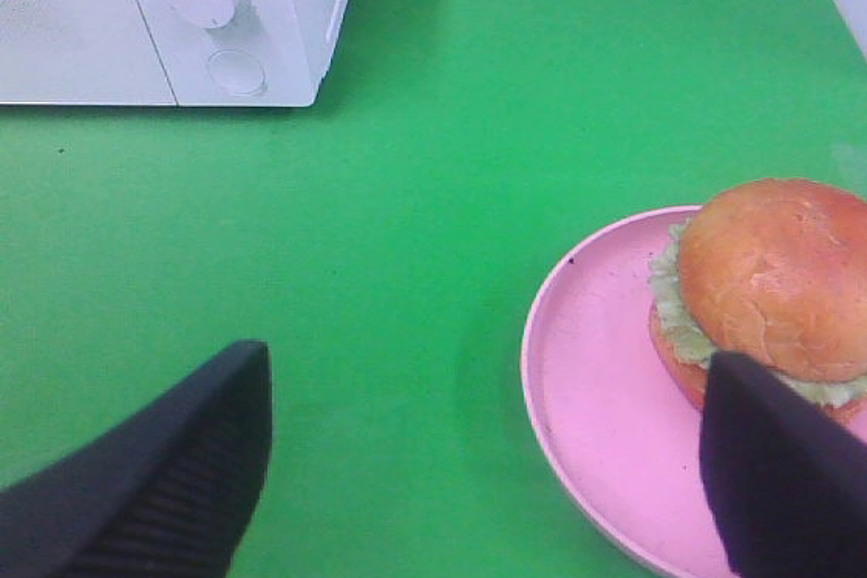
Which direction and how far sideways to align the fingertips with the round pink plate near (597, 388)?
6 cm to the right, roughly.
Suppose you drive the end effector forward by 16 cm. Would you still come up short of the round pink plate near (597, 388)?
Yes.
